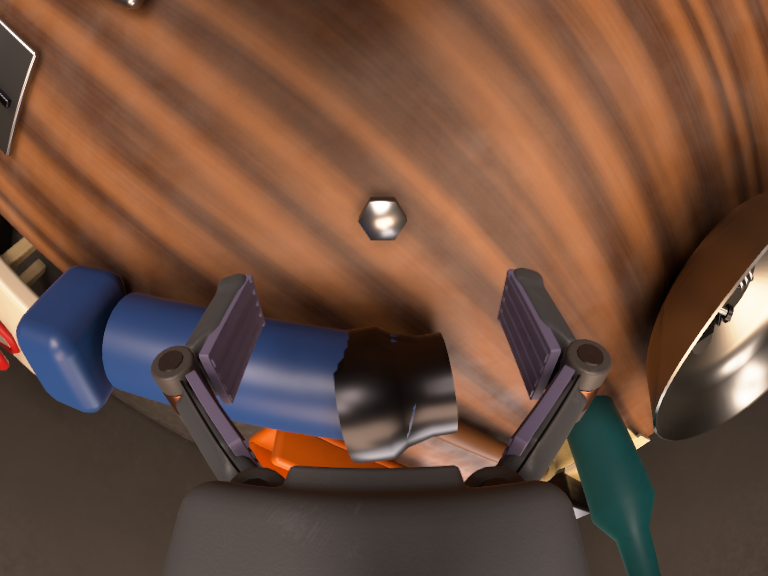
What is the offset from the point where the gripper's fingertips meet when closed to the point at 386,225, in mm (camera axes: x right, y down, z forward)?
(3, -40, 74)

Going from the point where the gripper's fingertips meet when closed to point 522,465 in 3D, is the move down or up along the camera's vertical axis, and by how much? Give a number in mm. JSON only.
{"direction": "down", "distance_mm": 38}

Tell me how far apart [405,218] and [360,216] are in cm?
2.7

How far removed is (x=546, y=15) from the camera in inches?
5.70

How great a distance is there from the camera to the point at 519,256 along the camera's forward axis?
0.238 m

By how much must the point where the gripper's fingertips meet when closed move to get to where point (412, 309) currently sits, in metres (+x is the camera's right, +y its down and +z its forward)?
(0.023, 0.013, 0.128)

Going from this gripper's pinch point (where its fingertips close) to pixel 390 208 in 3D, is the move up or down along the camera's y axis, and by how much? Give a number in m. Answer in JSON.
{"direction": "up", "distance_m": 0.050}

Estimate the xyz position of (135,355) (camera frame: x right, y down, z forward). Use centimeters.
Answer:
(-16.7, 4.5, 19.6)

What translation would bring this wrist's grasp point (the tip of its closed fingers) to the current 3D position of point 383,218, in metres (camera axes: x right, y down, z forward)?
(0.001, -0.044, 0.072)

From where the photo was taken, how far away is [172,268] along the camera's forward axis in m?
0.242

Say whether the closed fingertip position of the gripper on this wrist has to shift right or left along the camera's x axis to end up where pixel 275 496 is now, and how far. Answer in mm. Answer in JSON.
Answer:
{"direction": "left", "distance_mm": 16}

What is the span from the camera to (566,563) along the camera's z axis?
0.037 m

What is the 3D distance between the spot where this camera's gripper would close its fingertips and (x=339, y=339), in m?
0.105

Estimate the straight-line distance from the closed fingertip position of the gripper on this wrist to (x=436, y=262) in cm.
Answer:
11.3

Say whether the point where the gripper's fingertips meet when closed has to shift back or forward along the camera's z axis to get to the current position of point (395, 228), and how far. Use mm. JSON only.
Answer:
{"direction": "forward", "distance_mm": 77}

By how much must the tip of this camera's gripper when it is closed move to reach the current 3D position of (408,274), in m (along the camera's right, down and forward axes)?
(0.019, -0.012, 0.110)

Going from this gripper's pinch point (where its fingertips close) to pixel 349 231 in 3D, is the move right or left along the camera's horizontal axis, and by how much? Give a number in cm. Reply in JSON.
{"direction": "left", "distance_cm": 2.1}

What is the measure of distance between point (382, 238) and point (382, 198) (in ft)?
0.081

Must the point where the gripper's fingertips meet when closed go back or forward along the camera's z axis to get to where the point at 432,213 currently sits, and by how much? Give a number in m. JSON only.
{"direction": "forward", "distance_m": 0.084}

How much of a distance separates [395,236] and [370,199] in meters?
0.028
